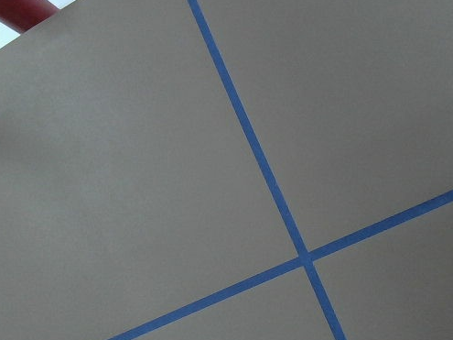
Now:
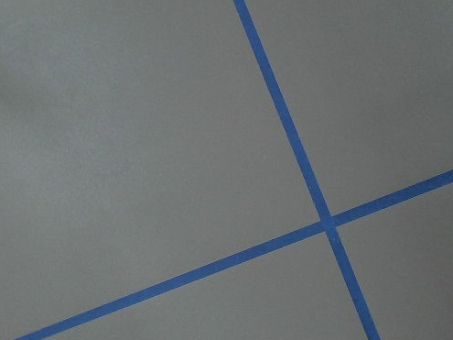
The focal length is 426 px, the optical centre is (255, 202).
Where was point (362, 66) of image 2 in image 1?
[329, 118]
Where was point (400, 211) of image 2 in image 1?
[368, 245]
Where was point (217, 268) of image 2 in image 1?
[208, 303]
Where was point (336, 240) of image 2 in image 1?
[313, 273]
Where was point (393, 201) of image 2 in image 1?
[361, 236]
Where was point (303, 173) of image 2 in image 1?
[281, 214]
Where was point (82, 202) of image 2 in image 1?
[88, 247]
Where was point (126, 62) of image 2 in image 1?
[124, 121]
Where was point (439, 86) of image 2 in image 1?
[397, 133]
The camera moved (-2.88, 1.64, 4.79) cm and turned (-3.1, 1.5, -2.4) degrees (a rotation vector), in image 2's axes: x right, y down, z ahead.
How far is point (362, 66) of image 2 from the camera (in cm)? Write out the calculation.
Match in image 1: (329, 118)
Lens distortion: small
With the camera's turn undone = (329, 118) rotated by (3.1, -1.5, 2.4) degrees = (322, 97)
Shift in x = 322 - 362 = -40 px
Pixels from centre = 322 - 255 = 67 px
Depth = (focal length * move right - pixels from centre * move ahead) / shift = (426 * (-2.88) - 67 * 4.79) / (-40) = (-1226.88 - 320.93) / (-40) = -1547.81 / (-40) = 38.7 cm
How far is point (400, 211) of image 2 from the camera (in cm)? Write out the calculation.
Match in image 1: (368, 245)
Lens distortion: small
With the camera's turn undone = (368, 245) rotated by (3.1, -1.5, 2.4) degrees = (354, 226)
Shift in x = 354 - 400 = -46 px
Pixels from centre = 354 - 255 = 99 px
Depth = (focal length * move right - pixels from centre * move ahead) / shift = (426 * (-2.88) - 99 * 4.79) / (-46) = (-1226.88 - 474.21) / (-46) = -1701.09 / (-46) = 37.0 cm
